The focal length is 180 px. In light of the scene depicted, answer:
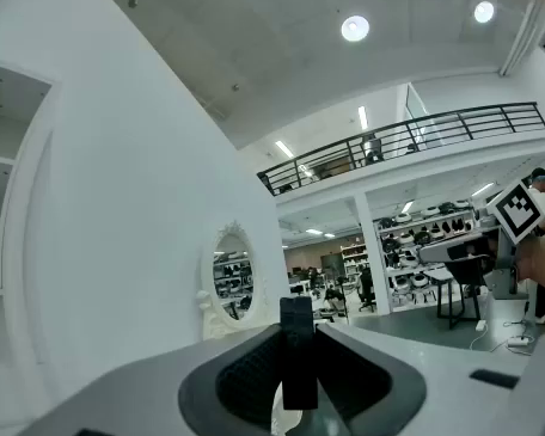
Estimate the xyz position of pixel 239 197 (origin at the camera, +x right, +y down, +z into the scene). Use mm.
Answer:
(-281, -175, 1546)

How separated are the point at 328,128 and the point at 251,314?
17.032 feet

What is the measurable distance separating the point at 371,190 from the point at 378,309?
7.752 ft

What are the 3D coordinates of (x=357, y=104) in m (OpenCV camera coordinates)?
(2.186, -3.115, 4.142)

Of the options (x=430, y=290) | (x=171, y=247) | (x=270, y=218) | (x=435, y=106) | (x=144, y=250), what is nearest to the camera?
(x=144, y=250)

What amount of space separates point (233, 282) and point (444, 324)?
2848 millimetres

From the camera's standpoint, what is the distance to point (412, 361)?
0.043 metres

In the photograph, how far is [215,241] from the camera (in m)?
1.060

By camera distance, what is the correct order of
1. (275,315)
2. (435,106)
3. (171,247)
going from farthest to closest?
(435,106) → (275,315) → (171,247)

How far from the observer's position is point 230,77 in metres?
3.854

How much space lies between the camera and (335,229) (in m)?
5.128

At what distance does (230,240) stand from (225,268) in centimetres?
19.8

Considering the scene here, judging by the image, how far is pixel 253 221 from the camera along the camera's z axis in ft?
5.360

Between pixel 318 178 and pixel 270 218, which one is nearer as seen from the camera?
pixel 270 218

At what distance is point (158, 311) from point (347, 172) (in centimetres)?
371.5

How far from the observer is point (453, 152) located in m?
2.377

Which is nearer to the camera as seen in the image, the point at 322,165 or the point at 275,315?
the point at 275,315

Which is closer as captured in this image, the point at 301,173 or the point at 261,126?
the point at 301,173

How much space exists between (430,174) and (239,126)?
4898 millimetres

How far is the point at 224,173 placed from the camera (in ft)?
4.758

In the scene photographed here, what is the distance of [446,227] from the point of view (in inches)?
106.85

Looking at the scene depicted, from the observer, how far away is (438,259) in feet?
0.669

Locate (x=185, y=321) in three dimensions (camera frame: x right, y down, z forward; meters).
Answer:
(-0.457, 0.517, 0.799)
